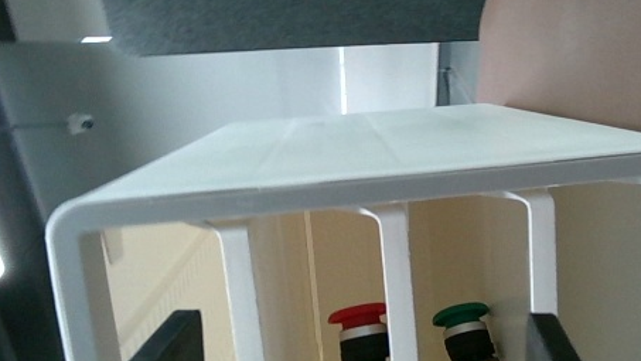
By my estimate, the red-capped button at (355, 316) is 31.9 cm from the camera.
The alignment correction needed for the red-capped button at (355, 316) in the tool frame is 1.5 cm to the left and 5.7 cm down.
